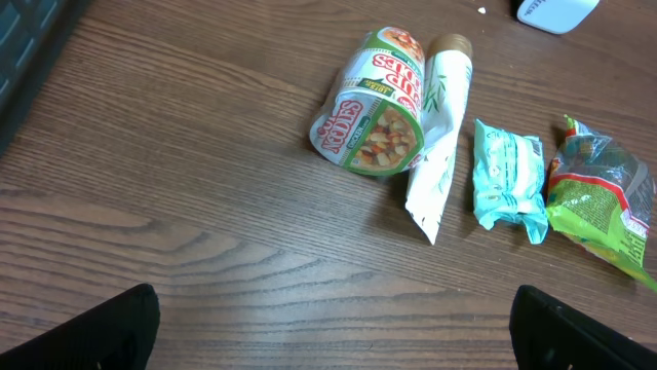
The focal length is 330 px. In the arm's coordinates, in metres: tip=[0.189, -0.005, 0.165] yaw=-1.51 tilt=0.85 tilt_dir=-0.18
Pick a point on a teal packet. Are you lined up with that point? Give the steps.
Teal packet: at (509, 165)
Where the gripper would land if lowered vertically: (267, 308)
Gap right in the picture: about 0.218 m
Gap up in the picture: about 0.131 m
Picture right, in the arm's axes = (cos(yaw), sin(yaw)) = (cos(-1.51), sin(-1.51)) = (0.061, -0.998)
Picture up, in the arm's axes = (-sin(yaw), cos(yaw)) = (0.998, 0.061)
Move = gap right * picture right + gap up * picture up = 0.218 * (0.061, -0.998) + 0.131 * (0.998, 0.061) = (0.144, -0.210) m
New position = tip + move = (0.189, -0.005) + (0.144, -0.210) = (0.333, -0.215) m
Distance to move = sqrt(0.144^2 + (-0.210)^2) = 0.255 m
Lined up (within 0.02 m)? 0.255 >= 0.02, so no
